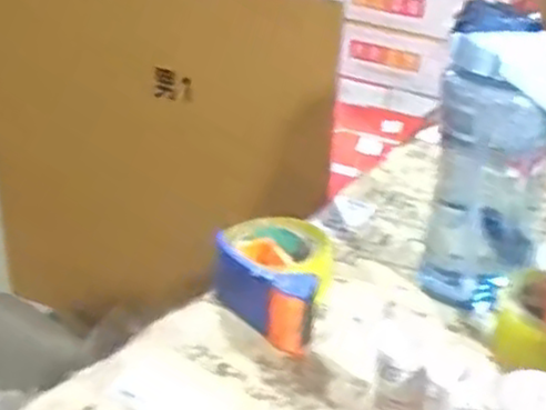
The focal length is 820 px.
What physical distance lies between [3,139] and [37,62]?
14.2 cm

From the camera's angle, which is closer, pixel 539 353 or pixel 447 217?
pixel 539 353

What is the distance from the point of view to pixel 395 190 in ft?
3.362

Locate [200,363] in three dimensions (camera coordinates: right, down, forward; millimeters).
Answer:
(-63, 140, 740)

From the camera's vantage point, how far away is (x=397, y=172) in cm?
107.1

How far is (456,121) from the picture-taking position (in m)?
0.733

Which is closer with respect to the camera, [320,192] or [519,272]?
[519,272]

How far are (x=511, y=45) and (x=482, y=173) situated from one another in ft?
0.412

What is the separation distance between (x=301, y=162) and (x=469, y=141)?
33.1cm

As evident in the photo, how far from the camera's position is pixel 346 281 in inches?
33.63

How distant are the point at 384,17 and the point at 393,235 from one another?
0.731 m

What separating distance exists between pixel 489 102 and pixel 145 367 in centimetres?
38.5

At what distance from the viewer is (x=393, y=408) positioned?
2.011ft

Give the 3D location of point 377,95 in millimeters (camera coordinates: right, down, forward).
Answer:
(210, -220, 1620)

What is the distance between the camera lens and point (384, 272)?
0.863 metres

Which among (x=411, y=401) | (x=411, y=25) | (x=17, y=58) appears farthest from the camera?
(x=411, y=25)

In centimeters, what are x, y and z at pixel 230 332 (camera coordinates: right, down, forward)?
(-3.8, 11.6, 76.1)

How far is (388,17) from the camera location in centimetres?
154.7

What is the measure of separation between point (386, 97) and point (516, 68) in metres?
0.923

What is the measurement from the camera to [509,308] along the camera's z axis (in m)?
0.734

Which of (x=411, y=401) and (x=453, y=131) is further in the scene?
(x=453, y=131)

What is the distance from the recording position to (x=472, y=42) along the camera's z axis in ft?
2.300

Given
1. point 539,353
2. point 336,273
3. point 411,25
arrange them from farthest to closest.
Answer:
point 411,25 → point 336,273 → point 539,353
